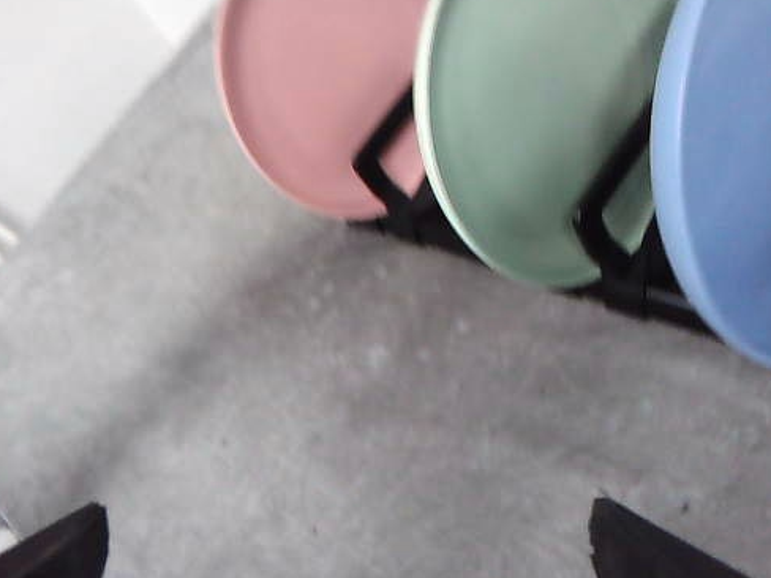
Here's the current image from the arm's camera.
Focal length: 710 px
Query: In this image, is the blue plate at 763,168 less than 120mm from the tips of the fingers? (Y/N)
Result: N
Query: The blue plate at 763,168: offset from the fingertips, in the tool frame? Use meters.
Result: It's 0.175m right, 0.036m up and 0.206m forward in the gripper's frame.
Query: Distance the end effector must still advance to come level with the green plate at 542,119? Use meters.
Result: Roughly 0.285m.
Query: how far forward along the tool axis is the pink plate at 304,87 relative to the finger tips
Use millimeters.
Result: 406mm.
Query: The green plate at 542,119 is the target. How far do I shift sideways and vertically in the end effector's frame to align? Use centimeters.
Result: You'd move 10.0cm right and 5.1cm up.
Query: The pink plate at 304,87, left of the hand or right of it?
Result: The pink plate at 304,87? left.
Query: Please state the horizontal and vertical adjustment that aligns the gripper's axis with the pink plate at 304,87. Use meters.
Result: The alignment correction needed for the pink plate at 304,87 in gripper coordinates is 0.030m left and 0.065m up.
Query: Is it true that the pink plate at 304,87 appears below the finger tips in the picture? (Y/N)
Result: N.
